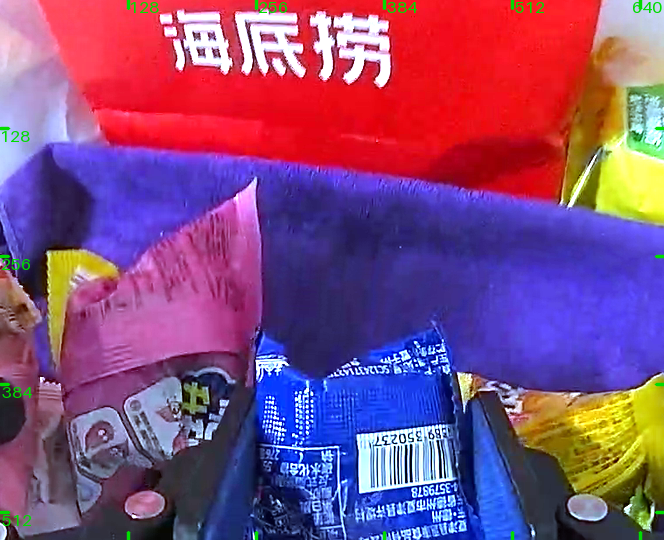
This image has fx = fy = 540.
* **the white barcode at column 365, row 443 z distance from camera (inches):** 4.1
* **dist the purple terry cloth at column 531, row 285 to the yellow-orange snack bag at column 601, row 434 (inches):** 3.6
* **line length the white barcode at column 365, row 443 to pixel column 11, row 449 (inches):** 4.2
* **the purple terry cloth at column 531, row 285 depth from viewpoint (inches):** 7.9
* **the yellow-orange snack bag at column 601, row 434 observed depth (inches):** 4.6
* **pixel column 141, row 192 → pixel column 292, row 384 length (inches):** 6.9
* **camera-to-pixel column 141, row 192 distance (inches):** 9.9
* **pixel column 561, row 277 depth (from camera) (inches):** 7.8
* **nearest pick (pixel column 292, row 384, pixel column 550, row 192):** pixel column 292, row 384
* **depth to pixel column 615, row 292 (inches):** 7.4
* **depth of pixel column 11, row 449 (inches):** 5.3
